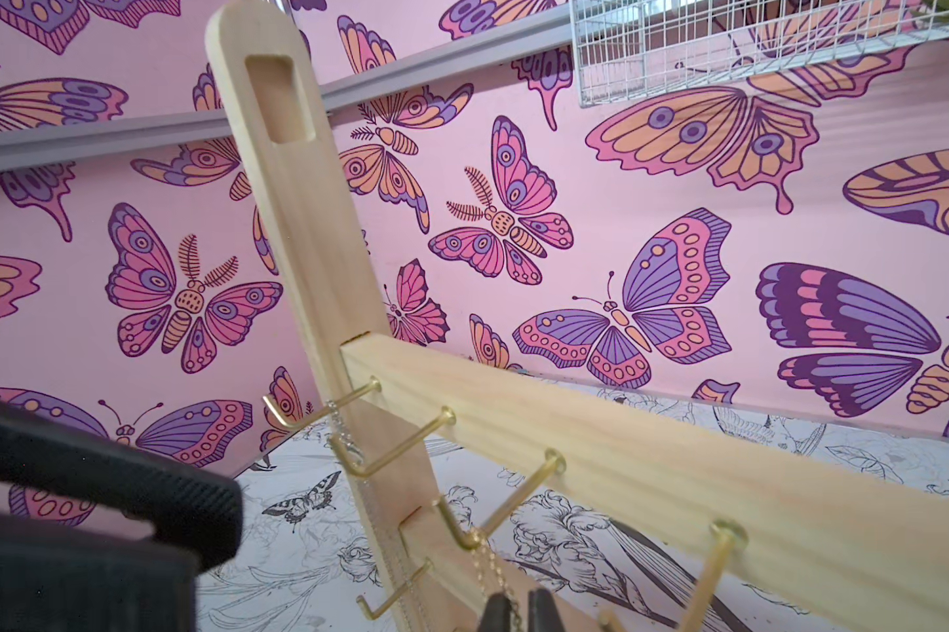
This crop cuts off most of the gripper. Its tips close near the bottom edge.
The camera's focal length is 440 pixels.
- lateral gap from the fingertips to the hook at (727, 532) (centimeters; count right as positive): +3.9
